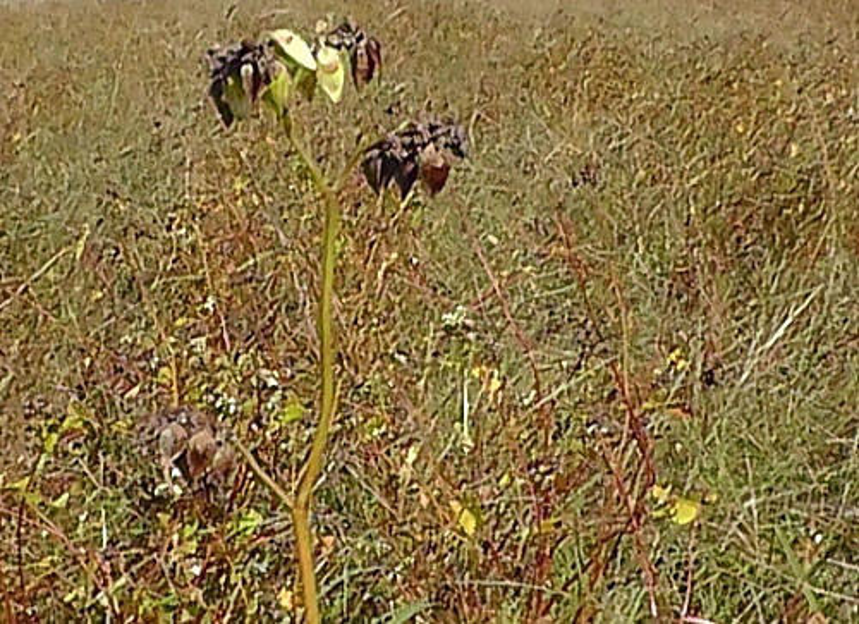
### What's the z-distance of the green leaf near (330, 73) from the camera in mm?
703 millimeters

### How long is the green leaf near (330, 73) in mm?
23 millimeters

### Not the length, the width: how wide is the green leaf near (330, 73) in mm?
11 millimeters

